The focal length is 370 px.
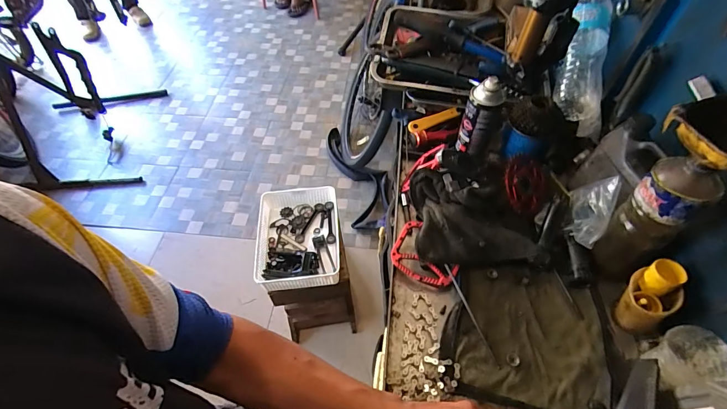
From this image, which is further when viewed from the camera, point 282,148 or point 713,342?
point 282,148

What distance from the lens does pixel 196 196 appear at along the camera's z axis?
6.084 feet

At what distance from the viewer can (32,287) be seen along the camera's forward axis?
0.191m

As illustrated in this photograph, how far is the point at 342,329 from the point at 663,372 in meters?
1.144

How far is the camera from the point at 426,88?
817 mm

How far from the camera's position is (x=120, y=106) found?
222.0 centimetres

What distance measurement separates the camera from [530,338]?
0.572 meters

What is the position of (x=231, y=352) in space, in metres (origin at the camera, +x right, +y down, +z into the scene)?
(-0.141, 0.159, 0.392)

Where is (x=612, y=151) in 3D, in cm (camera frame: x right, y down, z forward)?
(40.4, -8.6, 59.4)

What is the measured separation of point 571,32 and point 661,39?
239 mm

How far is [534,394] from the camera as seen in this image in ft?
1.721

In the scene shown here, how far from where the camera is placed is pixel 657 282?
0.513 m

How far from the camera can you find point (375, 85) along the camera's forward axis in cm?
170.0

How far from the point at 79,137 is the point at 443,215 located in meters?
2.339

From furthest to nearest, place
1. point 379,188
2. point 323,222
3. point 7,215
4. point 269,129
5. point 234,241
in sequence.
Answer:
point 269,129 > point 379,188 > point 234,241 > point 323,222 > point 7,215

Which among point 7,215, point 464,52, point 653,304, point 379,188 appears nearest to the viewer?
point 7,215

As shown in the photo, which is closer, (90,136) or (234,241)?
(234,241)

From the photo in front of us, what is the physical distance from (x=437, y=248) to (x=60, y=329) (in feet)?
1.636

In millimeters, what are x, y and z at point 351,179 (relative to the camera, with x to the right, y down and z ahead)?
(-62, -132, 1920)

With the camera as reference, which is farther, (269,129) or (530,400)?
(269,129)

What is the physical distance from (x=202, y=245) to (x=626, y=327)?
1.589m

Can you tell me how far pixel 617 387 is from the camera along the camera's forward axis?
1.718 feet

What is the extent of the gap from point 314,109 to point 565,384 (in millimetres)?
2006
